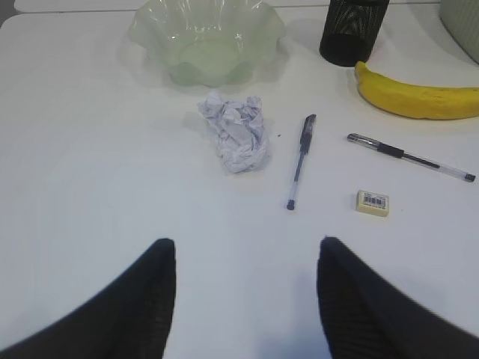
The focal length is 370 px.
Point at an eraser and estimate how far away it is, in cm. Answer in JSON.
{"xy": [373, 202], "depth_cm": 39.8}
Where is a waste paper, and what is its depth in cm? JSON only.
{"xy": [236, 131], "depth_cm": 42.0}
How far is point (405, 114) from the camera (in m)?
0.491
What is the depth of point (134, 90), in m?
0.514
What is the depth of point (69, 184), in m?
0.412
